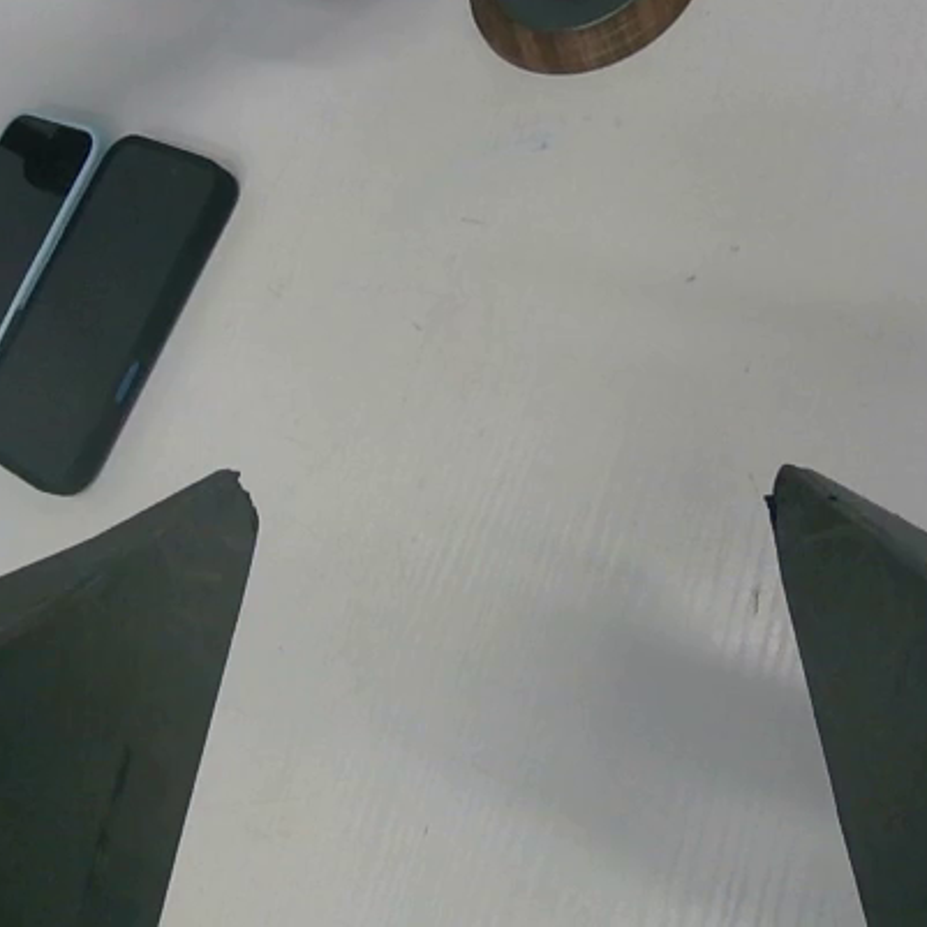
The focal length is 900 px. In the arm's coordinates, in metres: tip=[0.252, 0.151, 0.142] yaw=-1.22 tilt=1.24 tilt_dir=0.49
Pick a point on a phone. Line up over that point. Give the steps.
Phone: at (79, 354)
Where the gripper would land: (681, 575)
Offset right in the picture ≈ -0.241 m
Offset up in the picture ≈ 0.100 m
Picture right, in the arm's axes = (cos(yaw), sin(yaw)) = (cos(-1.22), sin(-1.22)) = (0.344, -0.939)
Picture up, in the arm's axes = (-sin(yaw), cos(yaw)) = (0.939, 0.344)
Move = offset right * picture right + offset up * picture up = -0.241 * (0.344, -0.939) + 0.100 * (0.939, 0.344) = (0.011, 0.261) m
Target = tip + move = (0.252, 0.151) + (0.011, 0.261) = (0.263, 0.412) m
Distance to move = sqrt(0.011^2 + 0.261^2) = 0.261 m
Already lined up (within 0.02 m)? 0.261 >= 0.02, so no
